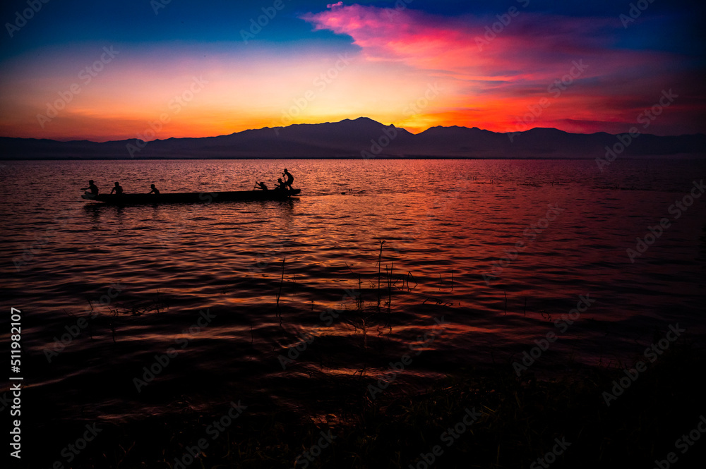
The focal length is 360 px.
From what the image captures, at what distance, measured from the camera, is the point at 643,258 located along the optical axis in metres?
15.8

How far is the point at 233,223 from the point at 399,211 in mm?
14037

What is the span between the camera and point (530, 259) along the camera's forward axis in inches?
618

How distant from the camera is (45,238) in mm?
20344

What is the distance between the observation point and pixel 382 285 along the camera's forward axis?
1213 cm

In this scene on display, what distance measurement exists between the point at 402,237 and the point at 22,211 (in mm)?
32625

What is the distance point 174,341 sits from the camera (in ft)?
27.3

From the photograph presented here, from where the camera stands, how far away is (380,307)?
10.4 m

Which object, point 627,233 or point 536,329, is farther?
point 627,233

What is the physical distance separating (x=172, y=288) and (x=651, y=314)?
14245 millimetres

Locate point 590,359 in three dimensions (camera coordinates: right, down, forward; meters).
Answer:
(4.93, 2.59, 7.48)

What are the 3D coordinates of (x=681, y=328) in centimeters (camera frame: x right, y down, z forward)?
(816, 233, 895)

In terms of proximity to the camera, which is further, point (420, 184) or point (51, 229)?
point (420, 184)

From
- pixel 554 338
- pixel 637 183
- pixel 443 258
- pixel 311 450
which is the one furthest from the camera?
pixel 637 183

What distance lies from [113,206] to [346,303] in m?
33.5

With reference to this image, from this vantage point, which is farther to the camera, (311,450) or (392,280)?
(392,280)

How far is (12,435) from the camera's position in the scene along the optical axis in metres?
5.25

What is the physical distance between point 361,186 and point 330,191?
9.83 metres

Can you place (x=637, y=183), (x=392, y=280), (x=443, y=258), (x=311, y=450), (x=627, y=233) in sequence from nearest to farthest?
(x=311, y=450)
(x=392, y=280)
(x=443, y=258)
(x=627, y=233)
(x=637, y=183)

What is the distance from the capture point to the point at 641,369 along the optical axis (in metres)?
6.13

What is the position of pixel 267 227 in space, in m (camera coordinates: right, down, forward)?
(-5.72, -0.47, 24.23)

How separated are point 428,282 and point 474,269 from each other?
2677mm

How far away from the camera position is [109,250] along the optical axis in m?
17.4
